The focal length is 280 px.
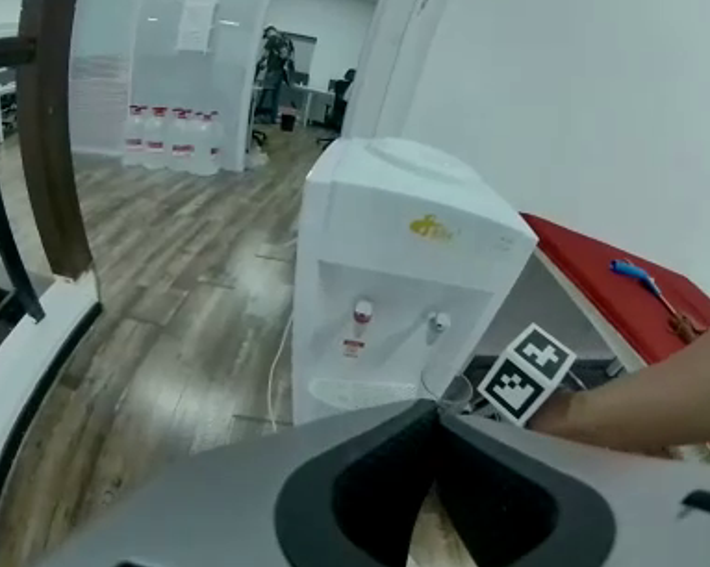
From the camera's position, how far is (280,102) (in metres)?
4.36

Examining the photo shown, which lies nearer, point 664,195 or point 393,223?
point 393,223

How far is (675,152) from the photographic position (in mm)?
489

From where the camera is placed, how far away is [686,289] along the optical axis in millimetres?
602

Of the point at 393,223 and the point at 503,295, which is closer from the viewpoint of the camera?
the point at 393,223

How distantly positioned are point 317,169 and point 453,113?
0.48m

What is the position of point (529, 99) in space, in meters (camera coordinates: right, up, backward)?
(0.405, 0.473, -0.529)

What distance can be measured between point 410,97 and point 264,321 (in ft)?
3.40

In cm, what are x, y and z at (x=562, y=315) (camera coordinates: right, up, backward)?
(81.1, -13.3, -90.1)

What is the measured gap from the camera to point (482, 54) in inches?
19.43

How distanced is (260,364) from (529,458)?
1.12 metres

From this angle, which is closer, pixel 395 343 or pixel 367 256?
pixel 367 256

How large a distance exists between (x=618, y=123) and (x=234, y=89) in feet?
9.14

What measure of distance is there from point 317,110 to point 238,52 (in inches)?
105.62

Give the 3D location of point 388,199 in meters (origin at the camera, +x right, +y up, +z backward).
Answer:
(0.033, 0.091, -0.293)

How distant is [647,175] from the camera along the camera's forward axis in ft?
1.83

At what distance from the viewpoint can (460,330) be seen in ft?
1.40

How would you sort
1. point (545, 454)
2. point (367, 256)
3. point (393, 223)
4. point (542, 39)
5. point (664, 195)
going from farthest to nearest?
point (664, 195) > point (542, 39) > point (367, 256) > point (393, 223) > point (545, 454)

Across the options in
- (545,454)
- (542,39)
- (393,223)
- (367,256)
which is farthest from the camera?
(542,39)

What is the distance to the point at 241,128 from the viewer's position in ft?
7.99

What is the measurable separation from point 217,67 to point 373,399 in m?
2.90

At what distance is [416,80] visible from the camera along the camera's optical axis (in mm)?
571

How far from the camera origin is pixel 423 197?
29.0cm
